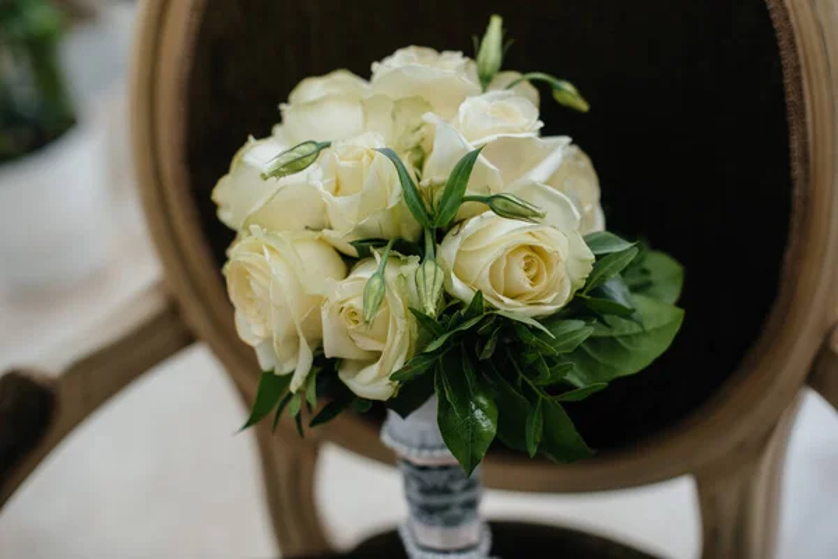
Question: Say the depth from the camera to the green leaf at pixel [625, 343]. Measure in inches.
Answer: Roughly 29.3 in.

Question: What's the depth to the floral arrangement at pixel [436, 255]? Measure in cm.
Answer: The camera is 68.5 cm from the floral arrangement at pixel [436, 255].

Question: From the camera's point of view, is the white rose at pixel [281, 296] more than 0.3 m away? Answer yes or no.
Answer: yes

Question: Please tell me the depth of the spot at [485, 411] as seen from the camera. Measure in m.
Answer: 0.688 m from the camera.

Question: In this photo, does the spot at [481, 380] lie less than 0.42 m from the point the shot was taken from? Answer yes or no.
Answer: no

